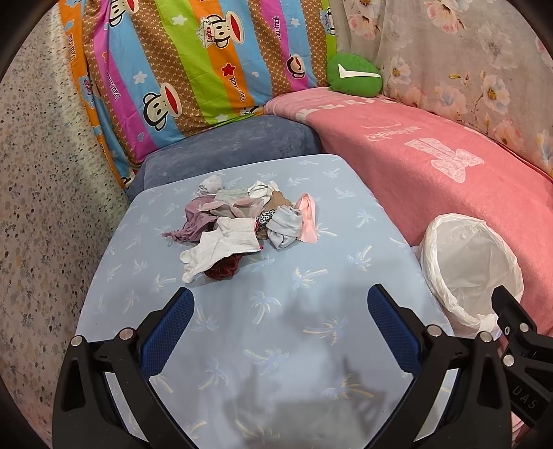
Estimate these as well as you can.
What distance separates the round green plush cushion at (354, 78) from pixel (117, 269)? (Unit: millimetres) Just the number.
1381
Is the round green plush cushion at (354, 78) or pixel (293, 211) the nearer one?
pixel (293, 211)
Check whether the distance from the camera to pixel (322, 263) exceeds 700 mm. True or false?
False
How far back from the lens is pixel (245, 45)? (Unit: millimetres) Just the number.
721
